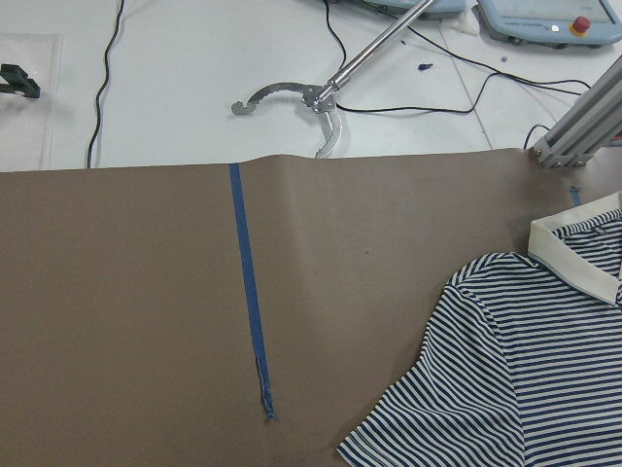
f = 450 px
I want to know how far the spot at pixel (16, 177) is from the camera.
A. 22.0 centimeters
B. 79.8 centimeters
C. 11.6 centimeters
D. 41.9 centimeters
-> D
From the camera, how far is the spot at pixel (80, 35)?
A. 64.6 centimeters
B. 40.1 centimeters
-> A
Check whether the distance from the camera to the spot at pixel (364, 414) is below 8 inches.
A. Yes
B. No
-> B
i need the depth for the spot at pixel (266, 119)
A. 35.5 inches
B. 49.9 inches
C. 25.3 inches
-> C
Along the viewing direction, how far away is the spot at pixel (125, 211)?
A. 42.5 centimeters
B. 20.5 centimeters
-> A
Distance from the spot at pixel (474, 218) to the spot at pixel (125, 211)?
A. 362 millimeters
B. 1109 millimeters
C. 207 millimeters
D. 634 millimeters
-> A
